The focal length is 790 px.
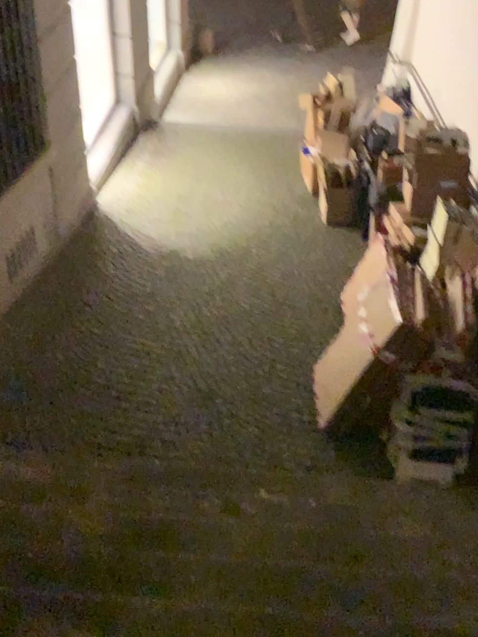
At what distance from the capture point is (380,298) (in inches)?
182

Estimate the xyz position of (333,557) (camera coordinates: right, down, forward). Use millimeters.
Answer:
(380, 961, 3186)

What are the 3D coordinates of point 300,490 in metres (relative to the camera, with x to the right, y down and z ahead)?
(0.31, 0.86, 3.96)

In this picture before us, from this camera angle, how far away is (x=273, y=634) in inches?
102

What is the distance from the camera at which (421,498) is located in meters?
4.00

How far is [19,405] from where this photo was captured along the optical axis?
15.5 feet

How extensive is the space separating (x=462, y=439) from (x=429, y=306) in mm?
743

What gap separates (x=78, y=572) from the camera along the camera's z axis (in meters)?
2.97

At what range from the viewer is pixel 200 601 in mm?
2783

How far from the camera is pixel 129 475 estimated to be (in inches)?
156

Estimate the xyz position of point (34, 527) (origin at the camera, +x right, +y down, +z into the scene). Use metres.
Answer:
(-0.83, 0.85, 3.28)

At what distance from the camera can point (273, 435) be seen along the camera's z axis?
15.0 feet

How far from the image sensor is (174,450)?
433 cm

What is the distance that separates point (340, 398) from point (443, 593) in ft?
5.28
